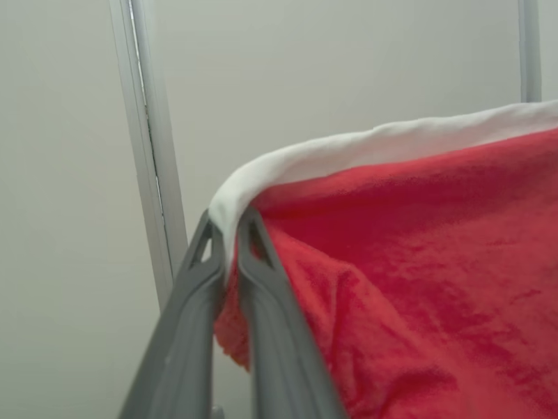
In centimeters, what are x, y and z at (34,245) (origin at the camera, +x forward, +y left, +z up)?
(48.2, 37.4, -5.6)

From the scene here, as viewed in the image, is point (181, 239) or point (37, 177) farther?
point (181, 239)

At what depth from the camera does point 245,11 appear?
0.59 meters

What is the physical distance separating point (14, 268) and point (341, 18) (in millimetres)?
747

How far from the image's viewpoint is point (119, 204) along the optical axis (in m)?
0.54

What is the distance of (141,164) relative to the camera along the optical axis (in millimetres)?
549

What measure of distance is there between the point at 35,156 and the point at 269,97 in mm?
411

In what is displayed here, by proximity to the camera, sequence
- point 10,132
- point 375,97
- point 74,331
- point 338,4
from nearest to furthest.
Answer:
point 10,132
point 74,331
point 338,4
point 375,97

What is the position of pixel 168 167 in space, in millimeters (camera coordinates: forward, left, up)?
(573, 193, 73)

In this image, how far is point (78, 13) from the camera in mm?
468

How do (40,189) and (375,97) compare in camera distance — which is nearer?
(40,189)

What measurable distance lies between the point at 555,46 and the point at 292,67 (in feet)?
2.18

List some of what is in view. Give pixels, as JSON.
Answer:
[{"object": "white band", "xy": [407, 140]}]

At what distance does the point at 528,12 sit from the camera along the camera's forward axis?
862mm

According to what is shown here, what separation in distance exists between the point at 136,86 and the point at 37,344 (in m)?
0.45

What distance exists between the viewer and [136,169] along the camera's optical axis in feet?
1.78

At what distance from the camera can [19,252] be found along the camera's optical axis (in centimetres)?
47.3

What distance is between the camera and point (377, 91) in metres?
0.76
